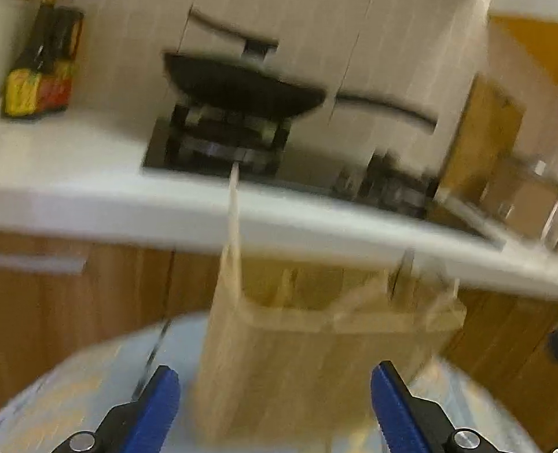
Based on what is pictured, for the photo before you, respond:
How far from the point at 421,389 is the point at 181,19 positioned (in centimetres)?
92.2

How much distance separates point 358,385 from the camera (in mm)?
241

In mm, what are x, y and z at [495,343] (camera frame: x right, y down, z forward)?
(542, 270, 731)

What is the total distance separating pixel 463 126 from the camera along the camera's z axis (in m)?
1.085

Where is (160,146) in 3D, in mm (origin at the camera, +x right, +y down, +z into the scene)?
(-186, -132, 536)

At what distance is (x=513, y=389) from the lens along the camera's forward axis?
0.871 meters

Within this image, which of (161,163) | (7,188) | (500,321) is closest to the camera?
(7,188)

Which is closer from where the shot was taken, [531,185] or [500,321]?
[500,321]

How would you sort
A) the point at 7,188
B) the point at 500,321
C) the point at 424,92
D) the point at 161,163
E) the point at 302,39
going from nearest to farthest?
1. the point at 7,188
2. the point at 161,163
3. the point at 500,321
4. the point at 302,39
5. the point at 424,92

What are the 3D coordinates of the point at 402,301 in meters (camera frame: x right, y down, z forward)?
(0.100, 0.059, 0.272)

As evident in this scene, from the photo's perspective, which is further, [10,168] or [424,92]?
[424,92]

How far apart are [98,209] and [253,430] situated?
0.864 ft

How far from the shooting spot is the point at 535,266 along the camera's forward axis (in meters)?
0.685

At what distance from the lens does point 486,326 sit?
0.681 meters

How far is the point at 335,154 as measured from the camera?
0.960 metres

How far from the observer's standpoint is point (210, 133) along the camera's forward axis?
63.3cm

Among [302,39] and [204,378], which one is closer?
[204,378]

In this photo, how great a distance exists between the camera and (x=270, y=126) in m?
0.697

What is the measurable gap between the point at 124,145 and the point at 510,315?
34.26 inches

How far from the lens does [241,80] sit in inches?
20.12

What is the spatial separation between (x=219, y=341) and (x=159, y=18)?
85.1cm

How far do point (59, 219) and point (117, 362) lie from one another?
0.166 metres

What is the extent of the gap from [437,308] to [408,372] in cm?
5.9
